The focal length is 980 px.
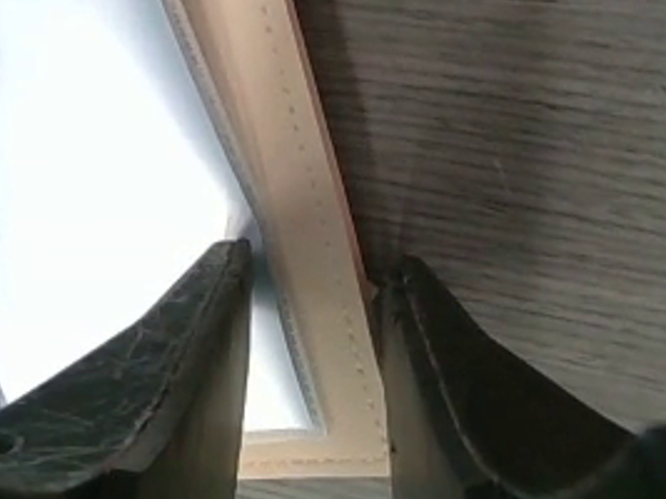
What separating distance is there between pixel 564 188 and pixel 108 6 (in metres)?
0.072

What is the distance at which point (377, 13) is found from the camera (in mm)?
137

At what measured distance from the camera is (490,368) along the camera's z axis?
9.9cm

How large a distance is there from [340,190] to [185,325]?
44mm

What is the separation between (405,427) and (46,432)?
0.045m

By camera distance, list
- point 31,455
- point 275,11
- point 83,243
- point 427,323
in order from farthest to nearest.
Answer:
point 83,243, point 275,11, point 427,323, point 31,455

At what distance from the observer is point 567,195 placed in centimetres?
13.9

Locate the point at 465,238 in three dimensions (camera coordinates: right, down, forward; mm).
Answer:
(20, -2, 146)

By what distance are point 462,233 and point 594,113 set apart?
26 millimetres

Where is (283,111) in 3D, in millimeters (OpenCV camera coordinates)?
(-7, -21, 143)

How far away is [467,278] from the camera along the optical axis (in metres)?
0.148

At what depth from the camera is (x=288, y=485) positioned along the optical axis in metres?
0.172

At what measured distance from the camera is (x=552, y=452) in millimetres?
77

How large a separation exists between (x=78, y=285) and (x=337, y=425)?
48mm

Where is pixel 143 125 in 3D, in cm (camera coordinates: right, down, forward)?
(-2.9, -1.9, 14.7)

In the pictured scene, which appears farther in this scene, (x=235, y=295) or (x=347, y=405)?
(x=347, y=405)

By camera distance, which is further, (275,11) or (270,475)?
(270,475)

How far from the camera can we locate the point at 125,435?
81 millimetres

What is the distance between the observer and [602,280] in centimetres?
14.3

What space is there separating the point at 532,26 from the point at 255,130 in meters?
0.043

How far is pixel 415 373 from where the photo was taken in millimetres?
99

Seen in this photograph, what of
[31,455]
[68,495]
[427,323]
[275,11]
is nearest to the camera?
[68,495]

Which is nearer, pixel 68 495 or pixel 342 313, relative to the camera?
pixel 68 495
